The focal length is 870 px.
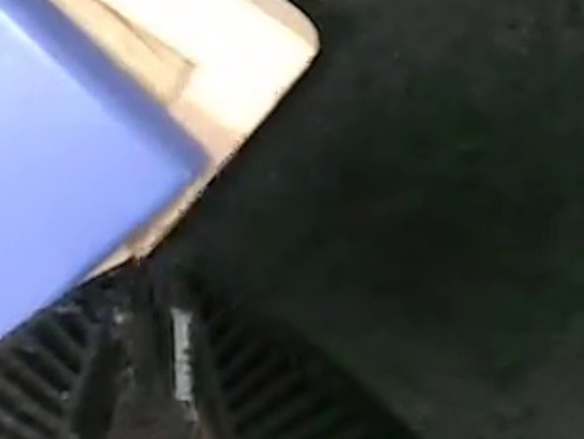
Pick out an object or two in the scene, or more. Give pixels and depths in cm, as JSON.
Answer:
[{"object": "purple triangle", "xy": [16, 150], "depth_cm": 10.7}]

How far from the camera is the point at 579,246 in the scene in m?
0.124

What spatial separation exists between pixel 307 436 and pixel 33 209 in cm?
4.6

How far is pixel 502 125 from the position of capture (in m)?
0.113

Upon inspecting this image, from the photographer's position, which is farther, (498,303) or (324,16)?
(498,303)

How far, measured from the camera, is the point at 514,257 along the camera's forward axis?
0.124 metres

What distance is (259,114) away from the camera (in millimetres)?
106

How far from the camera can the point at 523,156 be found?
11.6cm

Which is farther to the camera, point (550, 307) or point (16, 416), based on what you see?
point (550, 307)

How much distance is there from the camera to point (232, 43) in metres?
0.100

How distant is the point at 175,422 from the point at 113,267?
1.37 inches

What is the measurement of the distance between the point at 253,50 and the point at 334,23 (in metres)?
0.011

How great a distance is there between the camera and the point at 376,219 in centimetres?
12.0

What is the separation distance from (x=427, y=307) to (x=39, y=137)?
60 mm

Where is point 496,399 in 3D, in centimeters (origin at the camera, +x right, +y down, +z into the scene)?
(3.1, 2.7, 14.0)

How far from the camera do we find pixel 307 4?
10.3 cm

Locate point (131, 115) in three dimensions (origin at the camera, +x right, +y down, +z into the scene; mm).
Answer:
(-20, -13, 104)
